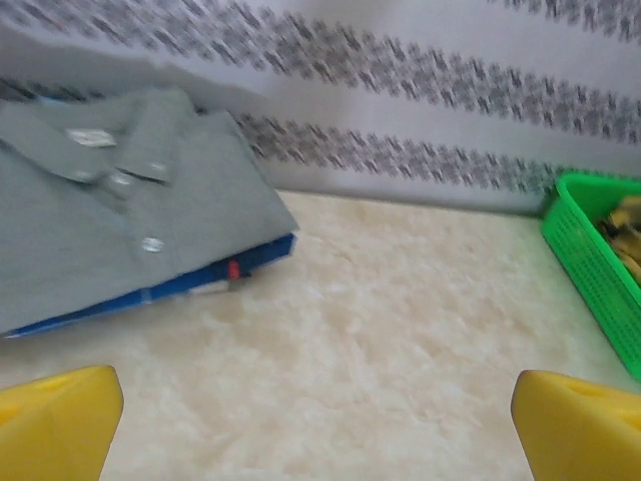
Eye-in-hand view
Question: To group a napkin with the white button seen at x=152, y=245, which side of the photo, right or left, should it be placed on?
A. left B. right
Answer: A.

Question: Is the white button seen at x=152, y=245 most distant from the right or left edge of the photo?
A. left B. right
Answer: B.

